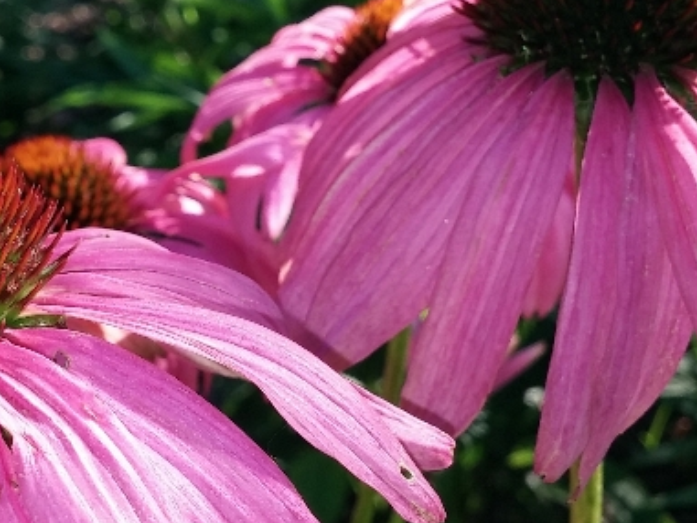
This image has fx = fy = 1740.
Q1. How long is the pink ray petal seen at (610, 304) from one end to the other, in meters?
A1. Approx. 0.042 m.

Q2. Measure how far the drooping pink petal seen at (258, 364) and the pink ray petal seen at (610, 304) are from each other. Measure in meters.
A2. Approx. 0.041 m.

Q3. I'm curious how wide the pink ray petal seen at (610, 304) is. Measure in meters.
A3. Approx. 0.014 m.

